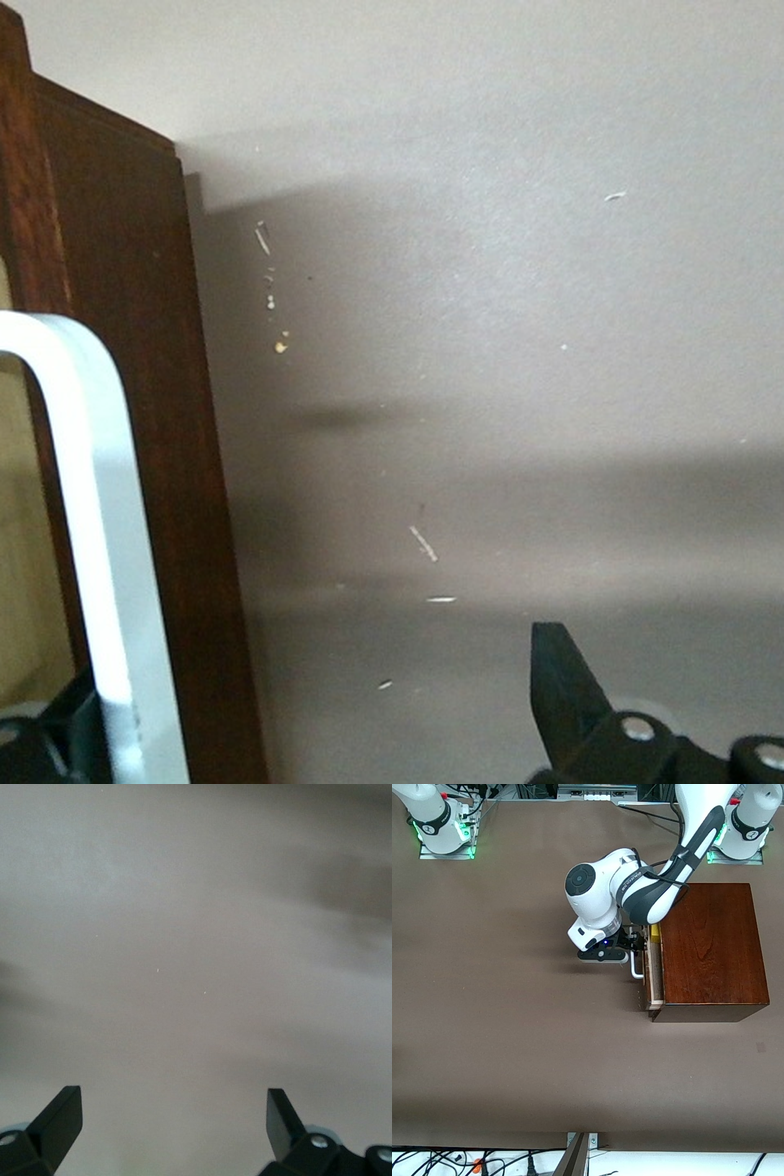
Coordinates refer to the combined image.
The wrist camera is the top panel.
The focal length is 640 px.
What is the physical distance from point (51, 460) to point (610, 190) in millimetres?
196

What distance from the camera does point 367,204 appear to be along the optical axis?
25.0cm

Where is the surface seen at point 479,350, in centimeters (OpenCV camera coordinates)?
(3.3, -1.6, 24.3)

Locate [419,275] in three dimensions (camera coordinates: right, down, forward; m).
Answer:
(0.010, -0.045, 0.247)

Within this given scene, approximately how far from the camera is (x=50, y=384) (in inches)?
4.44

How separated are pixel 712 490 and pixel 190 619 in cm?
19.6

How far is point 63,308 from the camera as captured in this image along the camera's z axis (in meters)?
0.162

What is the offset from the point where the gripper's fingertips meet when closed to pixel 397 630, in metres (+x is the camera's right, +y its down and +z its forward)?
(0.014, 0.035, 0.100)

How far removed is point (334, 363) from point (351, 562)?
0.084 metres

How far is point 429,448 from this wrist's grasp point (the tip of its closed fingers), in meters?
0.101

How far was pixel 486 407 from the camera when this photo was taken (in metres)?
0.244

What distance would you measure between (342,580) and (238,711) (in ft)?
0.223

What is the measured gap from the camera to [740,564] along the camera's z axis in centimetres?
22.3

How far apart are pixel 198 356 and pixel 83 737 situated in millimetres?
168

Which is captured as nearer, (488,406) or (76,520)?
(76,520)

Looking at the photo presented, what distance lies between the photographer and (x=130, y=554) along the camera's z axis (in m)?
0.116

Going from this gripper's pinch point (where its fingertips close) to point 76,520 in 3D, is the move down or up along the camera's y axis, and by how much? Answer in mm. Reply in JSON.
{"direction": "up", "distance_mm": 41}

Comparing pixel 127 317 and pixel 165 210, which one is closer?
pixel 127 317

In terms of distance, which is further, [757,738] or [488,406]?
[488,406]

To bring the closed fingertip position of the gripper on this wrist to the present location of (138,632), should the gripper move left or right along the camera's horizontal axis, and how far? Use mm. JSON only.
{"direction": "left", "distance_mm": 35}

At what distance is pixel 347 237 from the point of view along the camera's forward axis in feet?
0.833

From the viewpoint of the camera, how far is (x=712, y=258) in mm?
217

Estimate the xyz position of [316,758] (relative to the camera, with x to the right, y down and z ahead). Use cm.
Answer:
(-3.4, 16.4, 27.9)

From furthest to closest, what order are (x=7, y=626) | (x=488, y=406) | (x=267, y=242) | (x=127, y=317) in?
(x=267, y=242) → (x=488, y=406) → (x=127, y=317) → (x=7, y=626)

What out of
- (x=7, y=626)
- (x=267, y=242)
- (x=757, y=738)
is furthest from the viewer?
(x=267, y=242)

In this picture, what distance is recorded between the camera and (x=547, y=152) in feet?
0.752

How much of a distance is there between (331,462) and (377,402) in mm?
33
